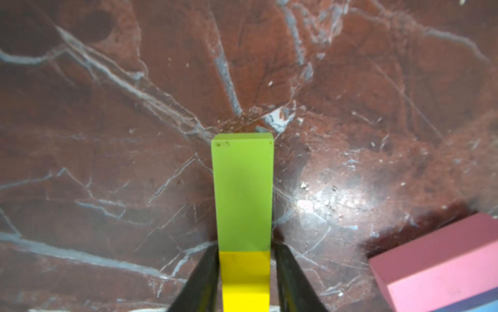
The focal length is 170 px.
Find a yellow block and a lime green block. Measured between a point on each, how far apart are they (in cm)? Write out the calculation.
Yellow block: at (244, 278), depth ≈ 8.5 cm
Lime green block: at (242, 191), depth ≈ 7.2 cm
Offset across the image ≈ 4.2 cm
Depth offset = 8.5 - 7.2 = 1.3 cm
Straight-line distance = √(offset across the image² + depth offset²) = √(4.2² + 1.3²) = 4.4 cm
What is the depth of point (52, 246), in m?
0.096
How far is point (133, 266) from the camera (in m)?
0.100
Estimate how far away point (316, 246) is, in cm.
9.6
